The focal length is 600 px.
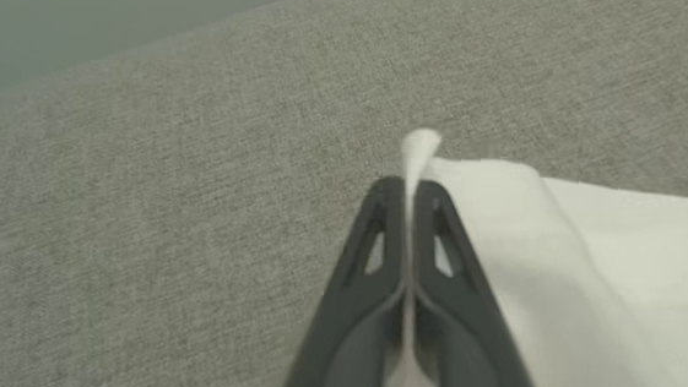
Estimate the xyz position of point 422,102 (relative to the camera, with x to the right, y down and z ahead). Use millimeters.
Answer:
(23, -27, 171)

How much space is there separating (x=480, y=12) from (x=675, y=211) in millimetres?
89

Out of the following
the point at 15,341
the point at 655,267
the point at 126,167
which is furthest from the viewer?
the point at 126,167

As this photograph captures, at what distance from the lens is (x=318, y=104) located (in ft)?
0.584

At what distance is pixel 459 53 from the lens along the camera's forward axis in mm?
180

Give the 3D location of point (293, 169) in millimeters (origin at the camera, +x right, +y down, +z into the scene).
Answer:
(-13, -7, 165)

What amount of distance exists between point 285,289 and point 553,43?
10.8cm

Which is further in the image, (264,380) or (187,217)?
(187,217)

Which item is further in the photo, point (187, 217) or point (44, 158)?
point (44, 158)

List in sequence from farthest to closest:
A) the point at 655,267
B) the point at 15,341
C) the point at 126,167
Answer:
the point at 126,167
the point at 15,341
the point at 655,267

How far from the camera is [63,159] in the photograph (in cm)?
18.5

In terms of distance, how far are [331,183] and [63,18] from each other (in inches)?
16.14

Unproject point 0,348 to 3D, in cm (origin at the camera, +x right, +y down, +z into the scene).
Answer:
(-8.3, 3.7, 15.0)

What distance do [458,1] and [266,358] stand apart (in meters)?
0.130

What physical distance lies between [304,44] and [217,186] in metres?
0.062

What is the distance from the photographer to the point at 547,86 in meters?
0.166

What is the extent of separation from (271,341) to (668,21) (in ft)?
0.485

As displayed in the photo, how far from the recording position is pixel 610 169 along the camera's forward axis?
0.147m

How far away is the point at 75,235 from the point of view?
16.6 centimetres

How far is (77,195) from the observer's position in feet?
0.572

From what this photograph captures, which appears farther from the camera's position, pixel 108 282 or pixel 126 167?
pixel 126 167

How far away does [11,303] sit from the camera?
15.7cm

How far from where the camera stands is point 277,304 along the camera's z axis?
14.3 centimetres
